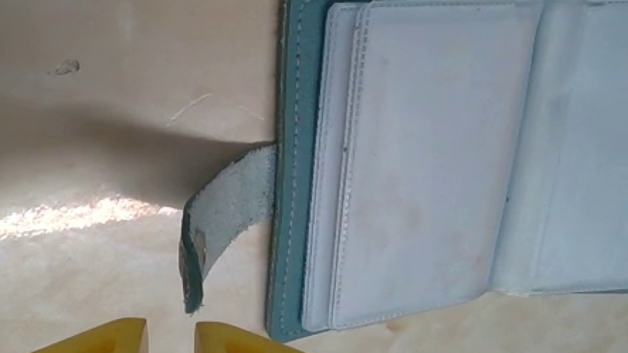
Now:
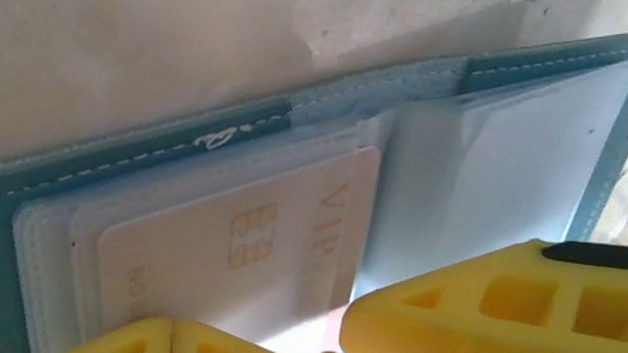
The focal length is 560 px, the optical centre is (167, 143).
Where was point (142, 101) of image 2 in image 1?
out of view
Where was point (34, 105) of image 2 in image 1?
out of view
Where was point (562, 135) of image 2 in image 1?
out of view
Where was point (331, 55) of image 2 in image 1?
out of view
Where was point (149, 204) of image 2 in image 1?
[403, 23]
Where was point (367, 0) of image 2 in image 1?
out of view
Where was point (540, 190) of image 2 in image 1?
out of view
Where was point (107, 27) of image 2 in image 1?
out of view
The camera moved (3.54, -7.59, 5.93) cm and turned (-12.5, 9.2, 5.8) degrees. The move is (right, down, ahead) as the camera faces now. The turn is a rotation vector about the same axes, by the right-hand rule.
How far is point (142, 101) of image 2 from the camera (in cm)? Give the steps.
Match in image 1: out of view, so can't triangulate
Estimated depth: about 8.2 cm
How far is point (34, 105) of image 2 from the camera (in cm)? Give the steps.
Match in image 1: out of view, so can't triangulate
Estimated depth: about 7.4 cm
